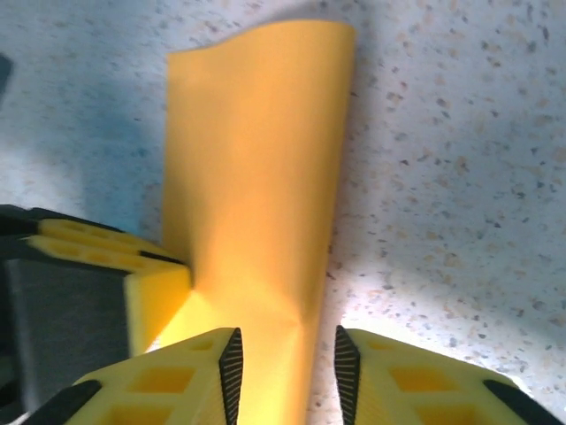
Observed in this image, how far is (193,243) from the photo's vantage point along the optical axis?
15.8cm

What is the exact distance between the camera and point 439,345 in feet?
0.372

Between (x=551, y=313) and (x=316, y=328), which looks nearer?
(x=551, y=313)

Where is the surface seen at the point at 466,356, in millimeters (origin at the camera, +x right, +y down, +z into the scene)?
(58, 45, 110)

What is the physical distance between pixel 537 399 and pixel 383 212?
2.81 inches

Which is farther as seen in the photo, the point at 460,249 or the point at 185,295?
the point at 185,295

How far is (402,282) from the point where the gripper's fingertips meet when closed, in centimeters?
4.7

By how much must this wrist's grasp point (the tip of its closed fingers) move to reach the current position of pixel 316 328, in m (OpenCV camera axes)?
(0.011, 0.008, 0.039)

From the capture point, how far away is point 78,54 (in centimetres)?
18.3

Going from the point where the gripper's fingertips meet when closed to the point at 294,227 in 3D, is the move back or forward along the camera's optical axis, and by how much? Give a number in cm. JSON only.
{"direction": "forward", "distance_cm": 3.6}

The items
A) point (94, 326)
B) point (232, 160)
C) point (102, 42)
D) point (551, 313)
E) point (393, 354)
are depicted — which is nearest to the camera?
point (393, 354)

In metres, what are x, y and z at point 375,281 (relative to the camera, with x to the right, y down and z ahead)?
(0.032, 0.023, 0.121)

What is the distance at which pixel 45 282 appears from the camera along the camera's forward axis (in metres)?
0.108

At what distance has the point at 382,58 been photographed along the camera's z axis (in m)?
0.110

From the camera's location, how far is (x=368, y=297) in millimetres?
123

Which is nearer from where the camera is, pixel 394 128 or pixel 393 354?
pixel 393 354

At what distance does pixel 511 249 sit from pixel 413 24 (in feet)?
0.241

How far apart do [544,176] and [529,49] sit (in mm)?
35

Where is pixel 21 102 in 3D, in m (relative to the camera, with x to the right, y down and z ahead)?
(-0.165, -0.071, 0.215)

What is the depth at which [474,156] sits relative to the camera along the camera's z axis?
10.2cm

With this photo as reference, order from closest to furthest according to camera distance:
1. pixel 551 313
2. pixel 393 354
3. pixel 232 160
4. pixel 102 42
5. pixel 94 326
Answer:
pixel 393 354 → pixel 551 313 → pixel 94 326 → pixel 232 160 → pixel 102 42

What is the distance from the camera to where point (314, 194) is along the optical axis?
0.406 ft

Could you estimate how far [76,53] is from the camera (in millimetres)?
183

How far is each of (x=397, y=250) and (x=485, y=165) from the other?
0.037m

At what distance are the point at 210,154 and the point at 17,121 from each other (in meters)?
0.163

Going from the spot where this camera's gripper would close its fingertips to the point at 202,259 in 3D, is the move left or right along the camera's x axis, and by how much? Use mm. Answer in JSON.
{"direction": "left", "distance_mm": 38}

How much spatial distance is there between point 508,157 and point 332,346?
3.45 inches
